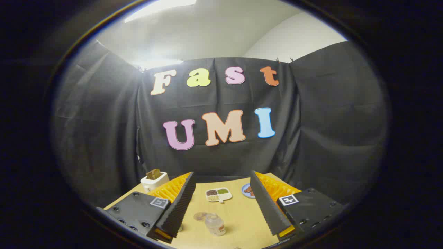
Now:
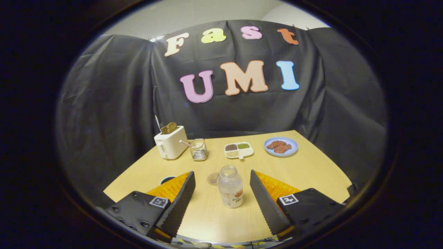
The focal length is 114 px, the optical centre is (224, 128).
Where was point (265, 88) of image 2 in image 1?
[243, 137]
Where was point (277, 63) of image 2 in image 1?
[256, 110]
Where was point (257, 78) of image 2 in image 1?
[236, 129]
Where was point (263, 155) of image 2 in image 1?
[241, 198]
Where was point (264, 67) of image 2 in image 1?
[242, 116]
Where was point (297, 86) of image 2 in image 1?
[273, 133]
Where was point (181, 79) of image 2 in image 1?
[164, 125]
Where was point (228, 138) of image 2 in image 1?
[209, 184]
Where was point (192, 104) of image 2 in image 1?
[174, 151]
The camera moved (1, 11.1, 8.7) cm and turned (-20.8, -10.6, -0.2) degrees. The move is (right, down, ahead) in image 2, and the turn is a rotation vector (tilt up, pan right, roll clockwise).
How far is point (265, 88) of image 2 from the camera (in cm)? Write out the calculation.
Match in image 1: (243, 137)
Lens distortion: too large to triangulate
Depth by eye ~ 80.1 cm
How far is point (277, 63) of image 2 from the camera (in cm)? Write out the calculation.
Match in image 1: (256, 110)
Lens distortion: too large to triangulate
Depth by eye ~ 69.0 cm
